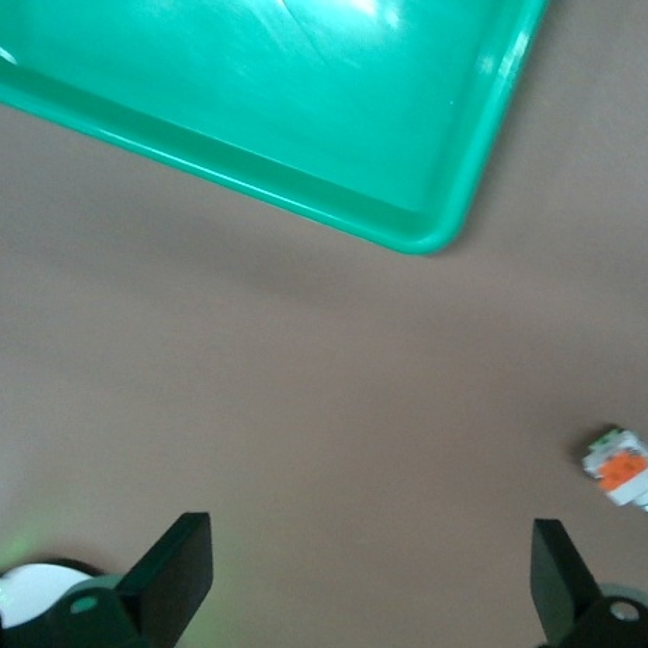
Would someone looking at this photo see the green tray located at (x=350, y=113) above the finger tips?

Yes

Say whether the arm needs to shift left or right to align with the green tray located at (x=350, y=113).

Left

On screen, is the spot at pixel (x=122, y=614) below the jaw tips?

Yes

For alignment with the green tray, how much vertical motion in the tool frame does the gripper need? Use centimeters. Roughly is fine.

Up 18 centimetres

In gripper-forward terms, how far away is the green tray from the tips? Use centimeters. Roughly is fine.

18 centimetres

